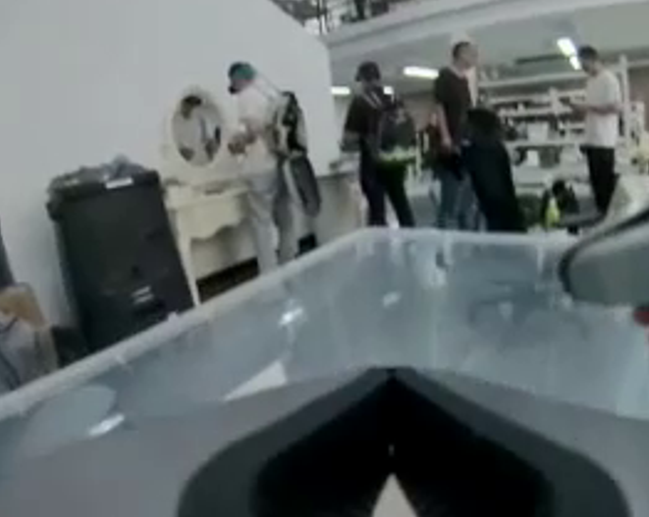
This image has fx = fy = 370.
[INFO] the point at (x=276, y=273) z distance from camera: 47 centimetres
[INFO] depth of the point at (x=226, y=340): 40 centimetres
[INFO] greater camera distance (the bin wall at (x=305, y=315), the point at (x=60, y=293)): the point at (x=60, y=293)
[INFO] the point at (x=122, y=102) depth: 232 centimetres
